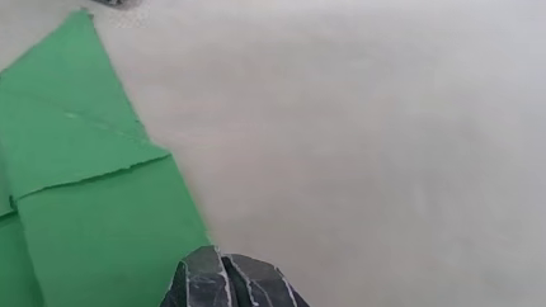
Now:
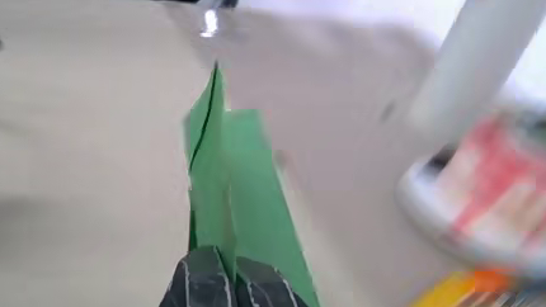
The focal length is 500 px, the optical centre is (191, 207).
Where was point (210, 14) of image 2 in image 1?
out of view
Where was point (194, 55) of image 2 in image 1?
out of view
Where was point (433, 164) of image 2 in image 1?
out of view
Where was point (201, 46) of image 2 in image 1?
out of view
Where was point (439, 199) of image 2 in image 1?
out of view
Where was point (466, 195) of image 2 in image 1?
out of view
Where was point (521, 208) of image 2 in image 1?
out of view
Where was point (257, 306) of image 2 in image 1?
on the gripper
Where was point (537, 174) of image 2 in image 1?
out of view
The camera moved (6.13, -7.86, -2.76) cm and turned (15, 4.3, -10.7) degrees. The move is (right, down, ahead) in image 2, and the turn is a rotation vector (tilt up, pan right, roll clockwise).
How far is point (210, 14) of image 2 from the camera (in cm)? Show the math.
In image 1: out of view, so can't triangulate
Estimated depth ≈ 61.2 cm
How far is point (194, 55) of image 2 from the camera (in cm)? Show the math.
In image 1: out of view, so can't triangulate
Estimated depth ≈ 49.0 cm
